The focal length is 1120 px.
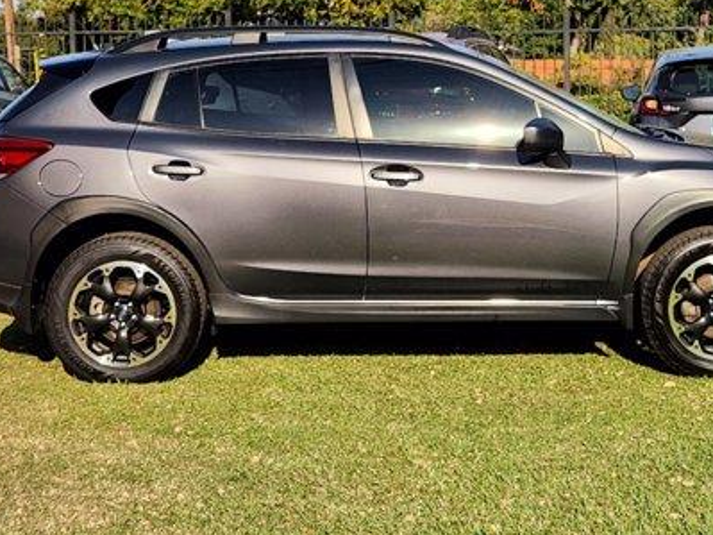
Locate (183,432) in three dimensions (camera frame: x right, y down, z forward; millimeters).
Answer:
(-706, 670, 4691)

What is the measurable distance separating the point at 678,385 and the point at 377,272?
147cm

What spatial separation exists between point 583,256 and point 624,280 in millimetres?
231

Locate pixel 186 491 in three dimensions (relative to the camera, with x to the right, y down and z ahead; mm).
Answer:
(-597, 788, 4068)

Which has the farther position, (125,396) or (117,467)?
(125,396)

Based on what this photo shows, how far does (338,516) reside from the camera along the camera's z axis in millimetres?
3784

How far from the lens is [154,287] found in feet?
17.4

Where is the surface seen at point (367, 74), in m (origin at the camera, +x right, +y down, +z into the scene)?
(0.05, -0.93, 5.35)

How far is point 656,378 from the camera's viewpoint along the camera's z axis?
17.1 feet

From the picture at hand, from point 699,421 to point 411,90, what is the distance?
6.64 ft

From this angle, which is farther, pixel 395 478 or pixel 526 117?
pixel 526 117

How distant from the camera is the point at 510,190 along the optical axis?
511 centimetres

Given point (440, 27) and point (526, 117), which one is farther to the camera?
point (440, 27)

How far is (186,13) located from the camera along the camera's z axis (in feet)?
91.6

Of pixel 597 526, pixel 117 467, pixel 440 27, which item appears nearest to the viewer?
pixel 597 526

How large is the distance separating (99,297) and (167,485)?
145cm

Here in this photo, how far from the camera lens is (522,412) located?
187 inches

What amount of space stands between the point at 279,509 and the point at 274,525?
0.13m

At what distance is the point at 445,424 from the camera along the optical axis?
15.2 ft

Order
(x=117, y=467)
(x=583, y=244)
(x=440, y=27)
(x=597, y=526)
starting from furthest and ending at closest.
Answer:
(x=440, y=27) → (x=583, y=244) → (x=117, y=467) → (x=597, y=526)

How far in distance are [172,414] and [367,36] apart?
80.5 inches

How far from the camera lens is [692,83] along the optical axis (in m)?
9.37

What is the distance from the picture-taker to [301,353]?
5879mm
